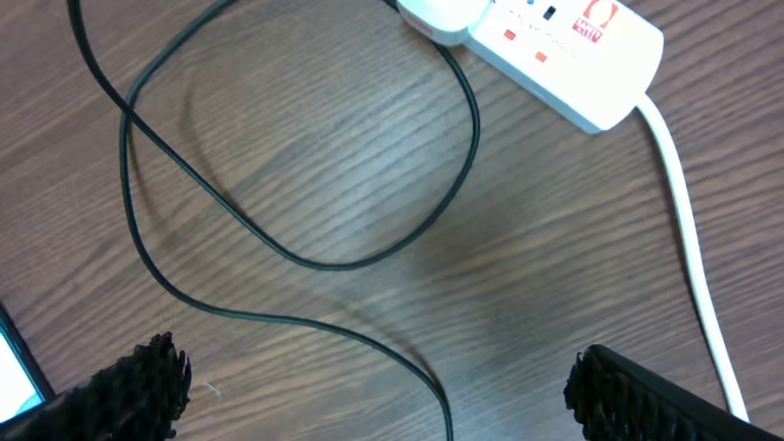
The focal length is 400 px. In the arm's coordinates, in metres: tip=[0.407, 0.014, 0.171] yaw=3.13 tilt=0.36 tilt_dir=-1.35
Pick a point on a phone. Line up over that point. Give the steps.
Phone: pixel (26, 387)
Going straight down, the gripper lands at: (412, 250)
Offset right in the image ≈ -0.298 m
Offset up in the image ≈ -0.114 m
Image right, in the arm's axes = (cos(yaw), sin(yaw)) = (cos(3.13), sin(3.13)) = (-1.000, 0.012)
Image up, in the arm's axes = (-sin(yaw), cos(yaw)) = (-0.012, -1.000)
Move = offset right × image right + offset up × image up = -0.298 × (-1.000, 0.012) + (-0.114) × (-0.012, -1.000) = (0.299, 0.110) m
Goal = tip + move = (0.407, 0.014) + (0.299, 0.110) = (0.706, 0.124) m
Distance to move = √(0.299² + 0.110²) = 0.319 m
Lined up before the move (within 0.02 m)? 0.319 ≥ 0.02, so no
